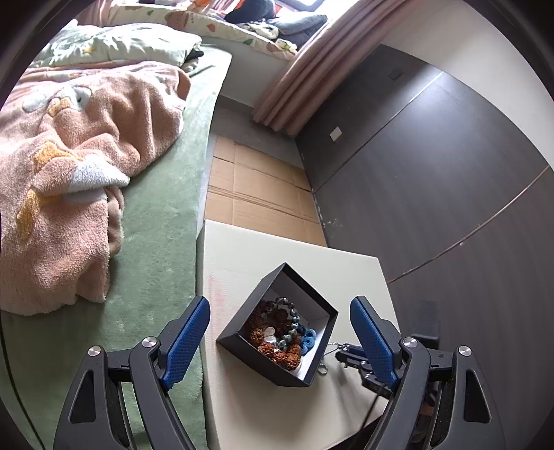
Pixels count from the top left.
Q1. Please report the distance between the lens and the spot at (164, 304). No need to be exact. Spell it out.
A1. twenty-one centimetres

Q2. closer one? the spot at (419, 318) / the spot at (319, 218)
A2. the spot at (419, 318)

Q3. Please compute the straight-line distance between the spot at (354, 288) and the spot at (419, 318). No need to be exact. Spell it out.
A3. twenty-one centimetres

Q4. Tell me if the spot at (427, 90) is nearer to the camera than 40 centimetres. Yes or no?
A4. no

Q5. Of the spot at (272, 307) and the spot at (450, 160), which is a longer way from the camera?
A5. the spot at (450, 160)

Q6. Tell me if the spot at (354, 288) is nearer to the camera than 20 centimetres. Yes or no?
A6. no

